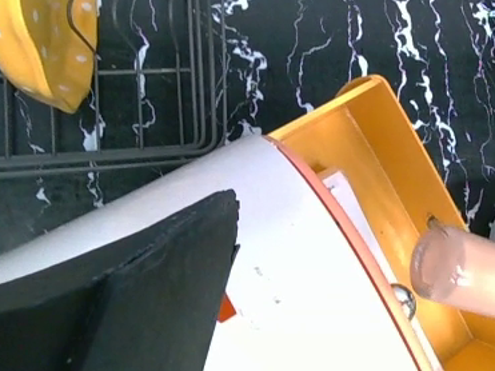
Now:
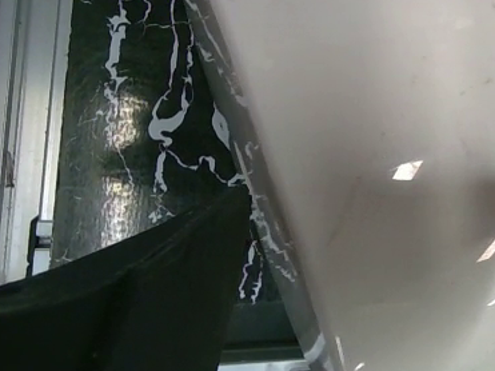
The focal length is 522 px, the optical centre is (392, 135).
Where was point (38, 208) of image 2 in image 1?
out of view
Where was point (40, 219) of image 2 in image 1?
out of view
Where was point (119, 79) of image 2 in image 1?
out of view
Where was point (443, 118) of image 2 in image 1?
out of view
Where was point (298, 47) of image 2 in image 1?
out of view
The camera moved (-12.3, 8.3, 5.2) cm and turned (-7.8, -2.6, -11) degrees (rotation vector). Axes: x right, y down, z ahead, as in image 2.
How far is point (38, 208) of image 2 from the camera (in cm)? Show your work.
In image 1: out of view, so can't triangulate
Estimated depth ≈ 33.7 cm
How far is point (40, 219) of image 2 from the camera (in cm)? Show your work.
In image 1: out of view, so can't triangulate
Estimated depth ≈ 33.6 cm
